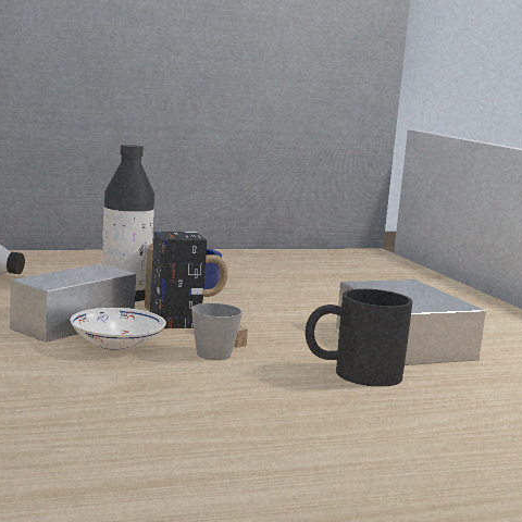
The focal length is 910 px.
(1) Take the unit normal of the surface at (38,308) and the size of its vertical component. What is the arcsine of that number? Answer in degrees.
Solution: 0
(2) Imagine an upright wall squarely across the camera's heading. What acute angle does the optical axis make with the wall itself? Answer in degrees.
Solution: 78
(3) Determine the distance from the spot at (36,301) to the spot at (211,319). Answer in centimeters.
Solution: 20
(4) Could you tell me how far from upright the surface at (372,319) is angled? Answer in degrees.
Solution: 0
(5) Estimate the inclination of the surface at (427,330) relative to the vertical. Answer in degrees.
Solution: 0
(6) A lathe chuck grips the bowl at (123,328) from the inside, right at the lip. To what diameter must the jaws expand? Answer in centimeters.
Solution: 10
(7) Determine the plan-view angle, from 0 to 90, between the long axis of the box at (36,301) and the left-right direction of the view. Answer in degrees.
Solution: 54
